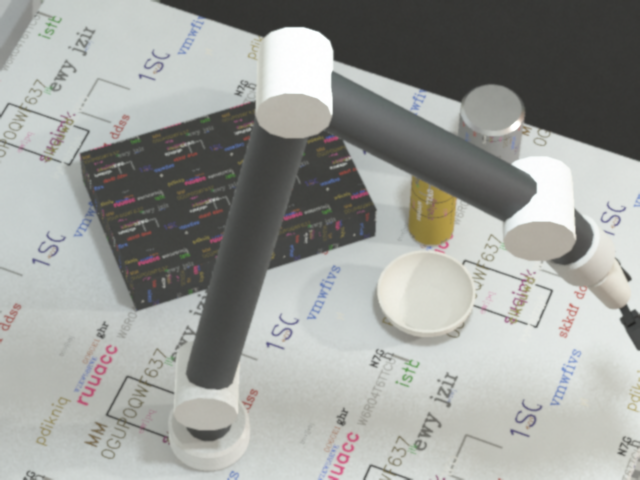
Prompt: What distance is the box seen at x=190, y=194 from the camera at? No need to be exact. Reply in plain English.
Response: The camera is 2.9 m from the box seen at x=190, y=194.

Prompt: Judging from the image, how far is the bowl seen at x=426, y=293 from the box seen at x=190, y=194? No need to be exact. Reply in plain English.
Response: I get 0.3 m.

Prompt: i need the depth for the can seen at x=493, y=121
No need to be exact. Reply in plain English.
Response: I'd estimate 2.9 m.

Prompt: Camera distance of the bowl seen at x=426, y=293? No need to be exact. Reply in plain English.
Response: I'd say 2.9 m.

